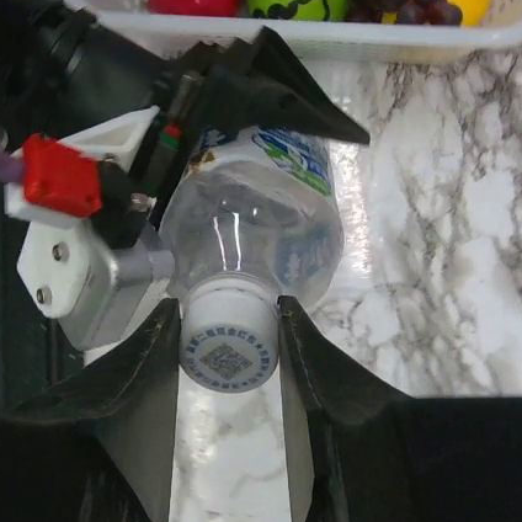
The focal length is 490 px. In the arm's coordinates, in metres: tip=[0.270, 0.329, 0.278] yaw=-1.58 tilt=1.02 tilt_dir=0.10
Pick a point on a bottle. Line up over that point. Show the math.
Bottle: at (250, 229)
Spot straight below the gripper: (299, 310)
Gap right in the picture ≈ 0.004 m
Gap up in the picture ≈ 0.026 m
Picture right, in the arm's axes = (cos(yaw), sin(yaw)) = (cos(-1.58), sin(-1.58)) = (-0.009, -1.000)
Picture up, in the arm's axes = (-sin(yaw), cos(yaw)) = (1.000, -0.009)
Move = gap right × picture right + gap up × picture up = 0.004 × (-0.009, -1.000) + 0.026 × (1.000, -0.009) = (0.026, -0.004) m
New position = tip + move = (0.270, 0.329) + (0.026, -0.004) = (0.296, 0.325) m
Distance to move = √(0.026² + (-0.004)²) = 0.026 m
Lined up already (within 0.02 m)? 0.026 ≥ 0.02, so no
